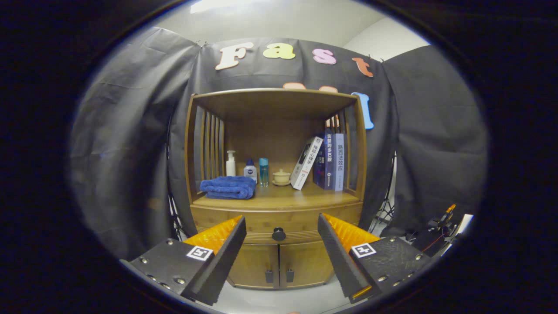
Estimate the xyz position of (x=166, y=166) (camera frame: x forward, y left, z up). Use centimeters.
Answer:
(61.3, 65.3, -2.6)

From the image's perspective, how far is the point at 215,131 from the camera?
57.9 cm

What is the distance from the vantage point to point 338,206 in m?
0.39

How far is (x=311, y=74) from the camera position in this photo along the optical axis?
771mm

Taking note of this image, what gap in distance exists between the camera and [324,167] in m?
0.56

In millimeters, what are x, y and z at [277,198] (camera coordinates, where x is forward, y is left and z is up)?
(461, 16, -136)

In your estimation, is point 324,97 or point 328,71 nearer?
point 324,97

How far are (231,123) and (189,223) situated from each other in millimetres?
762

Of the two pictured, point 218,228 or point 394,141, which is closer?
point 218,228

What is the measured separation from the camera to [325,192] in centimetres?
51.9

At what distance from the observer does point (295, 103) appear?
48.0 cm

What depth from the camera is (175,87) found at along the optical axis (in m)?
0.57

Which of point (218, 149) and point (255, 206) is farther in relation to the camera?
point (218, 149)

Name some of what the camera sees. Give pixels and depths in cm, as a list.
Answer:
- saucer [282, 184]: 62.1 cm
- wooden cabinet [187, 174]: 35.8 cm

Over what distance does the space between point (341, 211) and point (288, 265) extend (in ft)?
0.98

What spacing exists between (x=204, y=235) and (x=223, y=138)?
655 millimetres

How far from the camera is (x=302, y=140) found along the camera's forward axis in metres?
0.73

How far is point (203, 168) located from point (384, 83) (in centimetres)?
150.5
